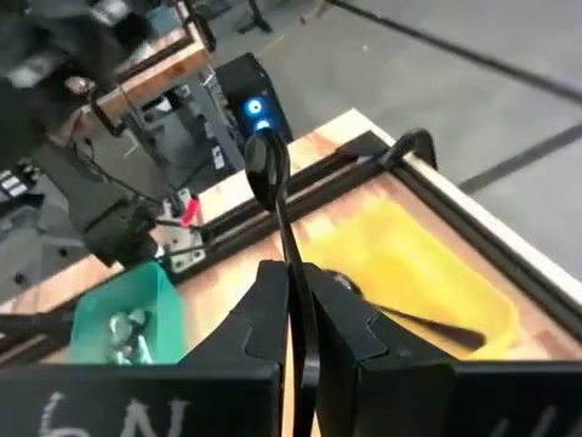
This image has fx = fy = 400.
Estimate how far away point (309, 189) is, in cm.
57.3
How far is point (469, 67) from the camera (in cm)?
208.6
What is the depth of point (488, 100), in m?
1.837
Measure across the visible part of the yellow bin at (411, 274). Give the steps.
True size ≈ 19.3 cm
Edge pixels: (340, 224), (512, 341)
Apparent size = √((512 - 340)² + (341 - 224)²) = 208 px
